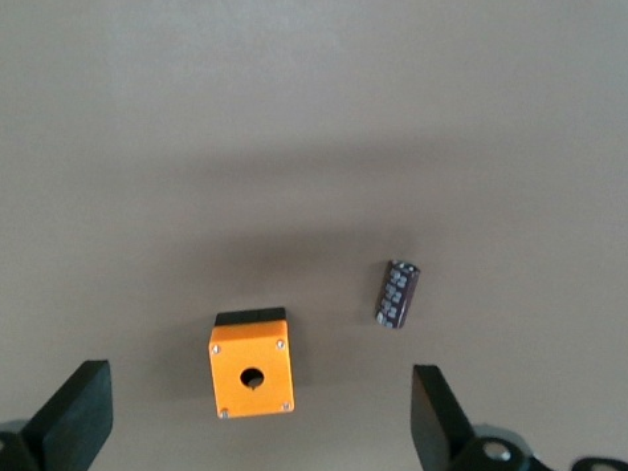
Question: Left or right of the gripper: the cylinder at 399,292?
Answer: right

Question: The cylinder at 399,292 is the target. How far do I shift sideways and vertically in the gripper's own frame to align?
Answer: right by 4.4in, then down by 3.1in

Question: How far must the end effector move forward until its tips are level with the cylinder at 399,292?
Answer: 13.1in

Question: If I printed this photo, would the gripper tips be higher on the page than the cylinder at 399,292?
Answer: no

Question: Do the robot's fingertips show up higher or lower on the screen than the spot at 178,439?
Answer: higher

